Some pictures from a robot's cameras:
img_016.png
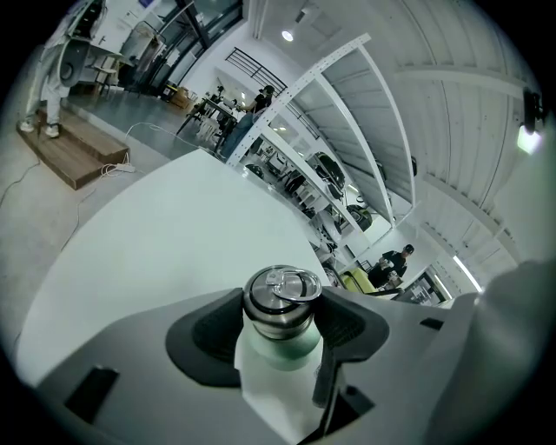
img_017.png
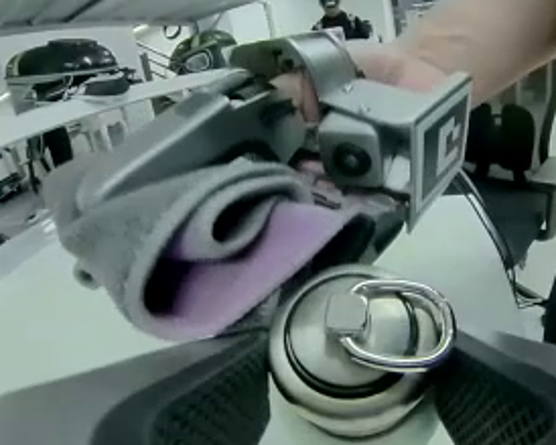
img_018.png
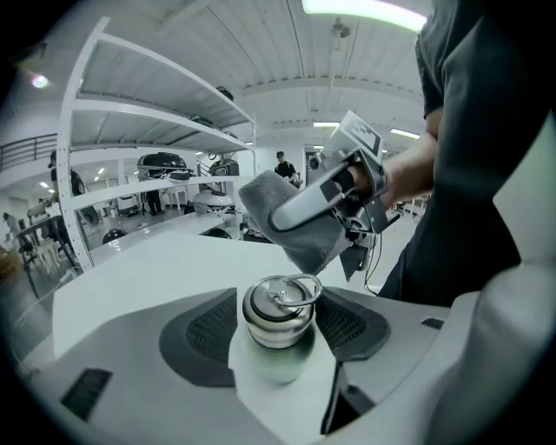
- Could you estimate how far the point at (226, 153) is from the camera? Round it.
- Maybe 184 centimetres.
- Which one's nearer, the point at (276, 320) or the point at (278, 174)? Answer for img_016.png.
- The point at (276, 320) is in front.
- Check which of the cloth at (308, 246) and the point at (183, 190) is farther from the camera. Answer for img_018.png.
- It's the point at (183, 190).
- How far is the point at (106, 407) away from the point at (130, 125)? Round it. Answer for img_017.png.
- roughly 461 centimetres
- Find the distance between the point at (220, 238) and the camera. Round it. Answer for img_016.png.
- Its depth is about 24 centimetres.
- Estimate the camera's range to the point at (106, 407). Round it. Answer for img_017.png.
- About 6 centimetres.
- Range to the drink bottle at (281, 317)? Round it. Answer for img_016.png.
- Close to 9 centimetres.
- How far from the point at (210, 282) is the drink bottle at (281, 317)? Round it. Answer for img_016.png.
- Somewhere around 13 centimetres.
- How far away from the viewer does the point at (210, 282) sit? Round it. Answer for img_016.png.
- 17 centimetres or so.
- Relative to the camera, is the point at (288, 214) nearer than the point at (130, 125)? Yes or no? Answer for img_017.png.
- Yes.
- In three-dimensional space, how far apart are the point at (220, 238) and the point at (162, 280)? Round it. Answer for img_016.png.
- Just about 13 centimetres.
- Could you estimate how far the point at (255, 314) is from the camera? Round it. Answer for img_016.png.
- The point at (255, 314) sits about 9 centimetres away.
